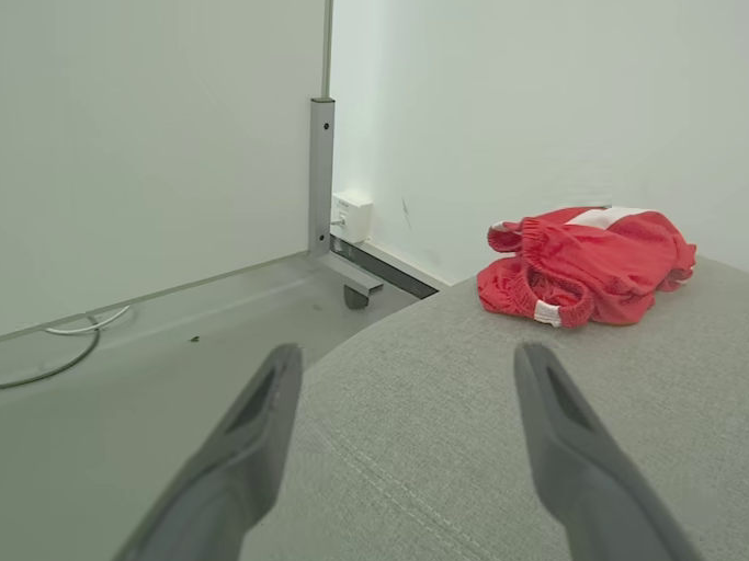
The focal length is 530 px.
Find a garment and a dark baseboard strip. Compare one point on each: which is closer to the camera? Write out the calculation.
Garment: pixel (549, 287), depth: about 40.2 cm
Dark baseboard strip: pixel (344, 249), depth: about 118.6 cm
Depths: 40.2 < 118.6
Closer to the camera: garment
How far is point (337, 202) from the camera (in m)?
1.143
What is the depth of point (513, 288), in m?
0.410
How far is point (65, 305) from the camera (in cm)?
77.2
